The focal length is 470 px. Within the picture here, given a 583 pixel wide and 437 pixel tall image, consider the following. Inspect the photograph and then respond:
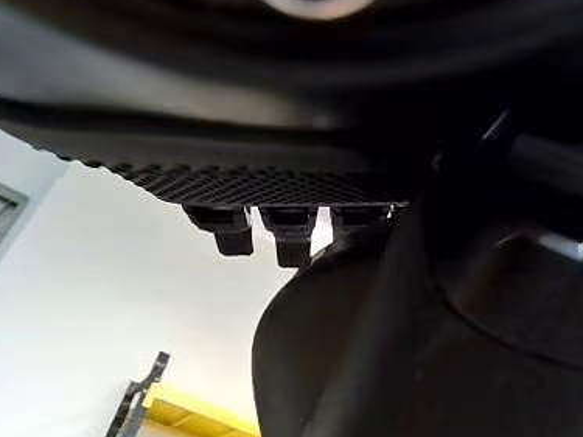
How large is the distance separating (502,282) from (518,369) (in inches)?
0.47

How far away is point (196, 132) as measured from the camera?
0.065 meters

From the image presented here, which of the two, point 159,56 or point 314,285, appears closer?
point 159,56

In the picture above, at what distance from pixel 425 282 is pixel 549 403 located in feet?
0.074

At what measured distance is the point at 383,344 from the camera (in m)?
0.063

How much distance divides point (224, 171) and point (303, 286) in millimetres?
27

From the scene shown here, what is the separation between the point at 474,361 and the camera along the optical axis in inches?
2.26

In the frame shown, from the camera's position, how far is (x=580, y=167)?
0.184ft

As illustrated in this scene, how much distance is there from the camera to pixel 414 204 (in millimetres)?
65

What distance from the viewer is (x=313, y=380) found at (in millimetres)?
86

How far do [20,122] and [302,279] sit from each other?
4.9cm

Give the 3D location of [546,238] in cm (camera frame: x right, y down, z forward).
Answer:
(3.1, 0.2, 5.5)

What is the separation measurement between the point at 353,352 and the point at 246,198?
32 millimetres

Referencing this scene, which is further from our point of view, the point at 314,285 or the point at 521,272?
the point at 314,285

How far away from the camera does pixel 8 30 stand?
0.061 meters

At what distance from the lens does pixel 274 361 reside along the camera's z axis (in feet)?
0.312

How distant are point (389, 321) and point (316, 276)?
2.4 centimetres

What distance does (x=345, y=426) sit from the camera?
6.5cm

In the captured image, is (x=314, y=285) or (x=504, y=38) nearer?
(x=504, y=38)

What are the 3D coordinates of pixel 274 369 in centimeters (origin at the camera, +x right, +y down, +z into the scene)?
(-0.4, 3.1, 9.5)

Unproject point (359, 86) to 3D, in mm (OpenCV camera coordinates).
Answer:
(8, -15, 57)
